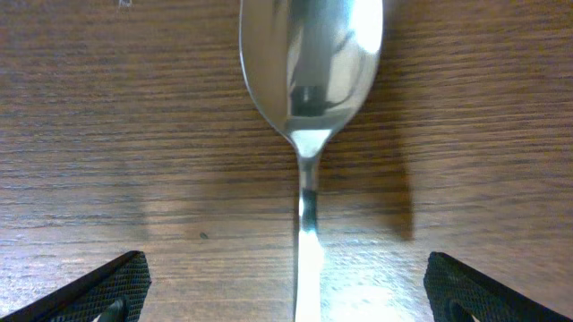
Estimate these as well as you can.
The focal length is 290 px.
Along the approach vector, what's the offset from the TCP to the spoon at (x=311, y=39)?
0.016 metres
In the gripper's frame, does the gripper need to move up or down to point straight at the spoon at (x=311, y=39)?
up
